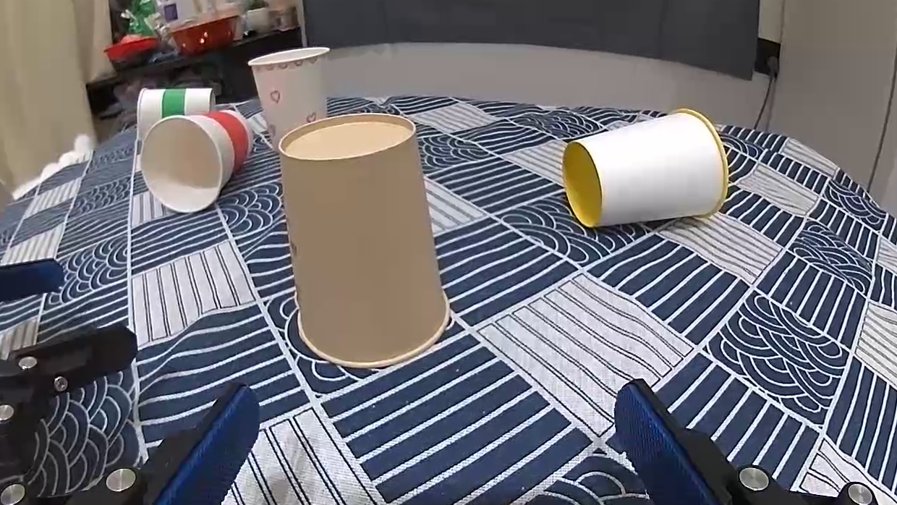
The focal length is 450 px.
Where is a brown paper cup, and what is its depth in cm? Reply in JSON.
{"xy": [370, 294], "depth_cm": 16.1}
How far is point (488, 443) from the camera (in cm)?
14.4
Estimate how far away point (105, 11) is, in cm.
96.1
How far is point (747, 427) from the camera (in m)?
0.14
